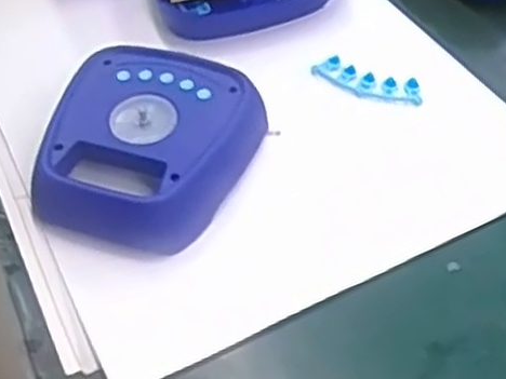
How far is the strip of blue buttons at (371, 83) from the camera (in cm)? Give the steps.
Edges: (311, 67), (422, 99)
True size: about 9.7 cm
Size in pixels = sqrt((422 - 311)^2 + (99 - 67)^2) = 116 px
Focal length: about 790 px
Depth = focal length * true size / size in pixels = 790 * 9.7 / 116 = 66.1 cm
